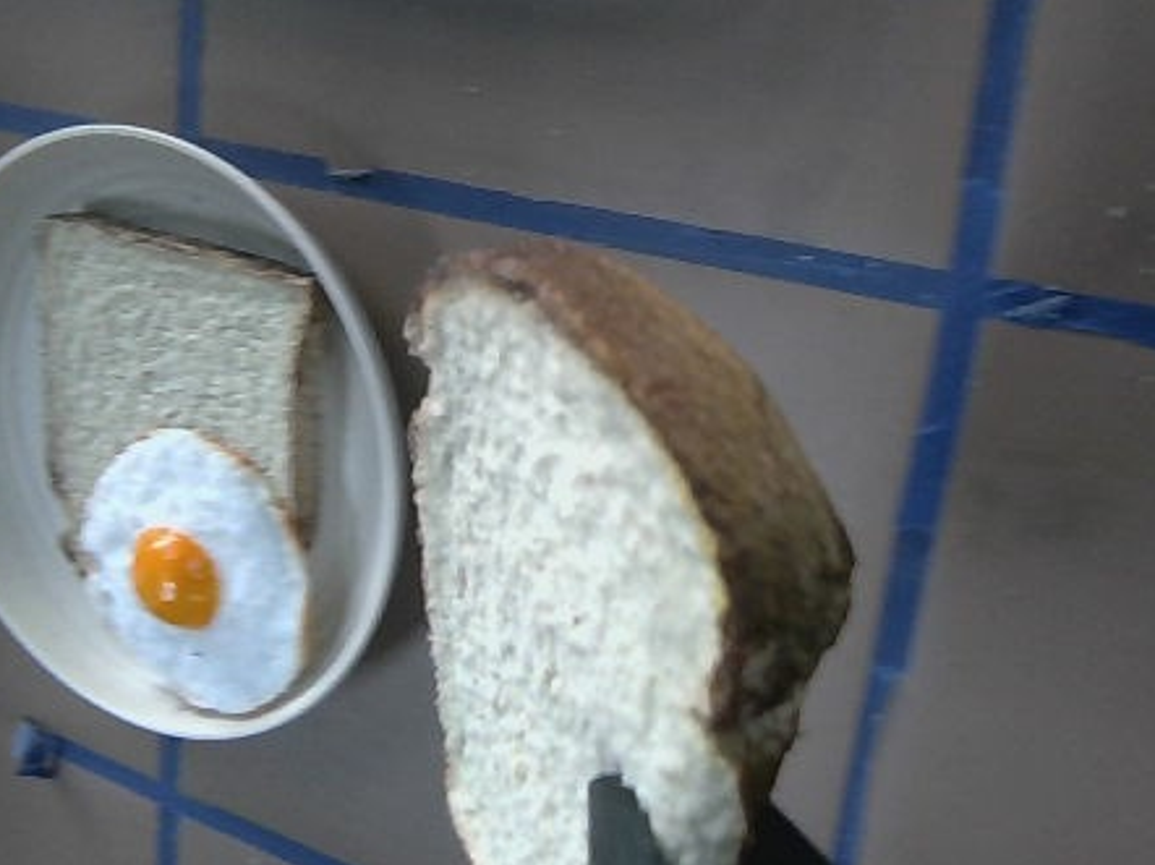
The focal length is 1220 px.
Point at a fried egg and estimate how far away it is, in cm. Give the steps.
Location: (197, 578)
Endpoints: (125, 448), (274, 697)
Span in the image = √((274 − 125)² + (697 − 448)²) = 290 px
Actual span ≈ 9.6 cm
Distance from the camera = focal length × actual span / span in the image = 1220 × 9.6 / 290 = 40.4 cm
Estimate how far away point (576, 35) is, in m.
0.336
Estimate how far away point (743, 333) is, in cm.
33.1
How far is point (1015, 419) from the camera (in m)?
0.301
